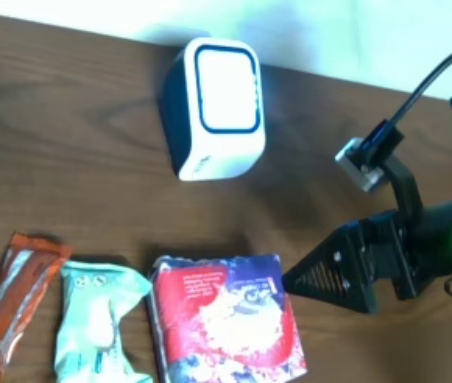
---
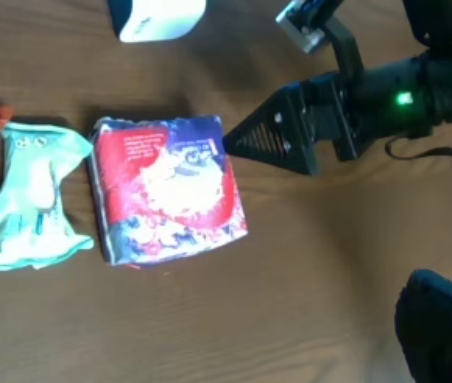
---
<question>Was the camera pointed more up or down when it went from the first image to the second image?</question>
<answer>down</answer>
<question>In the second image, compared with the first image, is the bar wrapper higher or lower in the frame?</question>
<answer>higher</answer>
